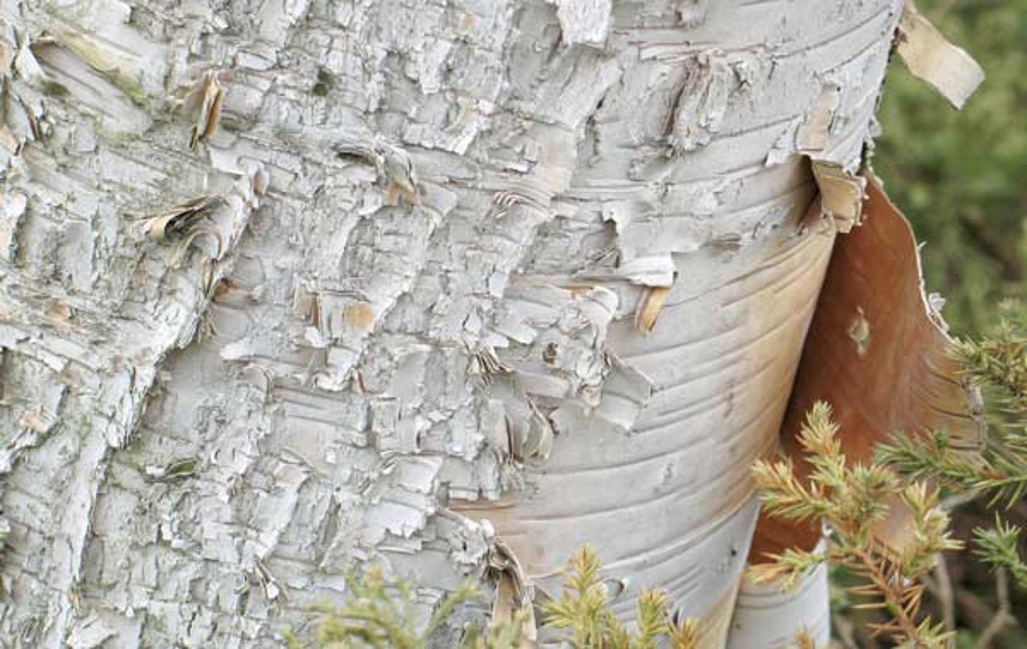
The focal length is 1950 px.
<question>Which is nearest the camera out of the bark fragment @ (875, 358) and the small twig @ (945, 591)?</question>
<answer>bark fragment</answer>
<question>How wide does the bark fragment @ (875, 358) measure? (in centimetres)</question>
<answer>6</answer>
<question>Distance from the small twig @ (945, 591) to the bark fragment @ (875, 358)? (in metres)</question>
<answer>0.28</answer>
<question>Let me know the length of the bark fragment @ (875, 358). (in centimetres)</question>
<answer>12</answer>
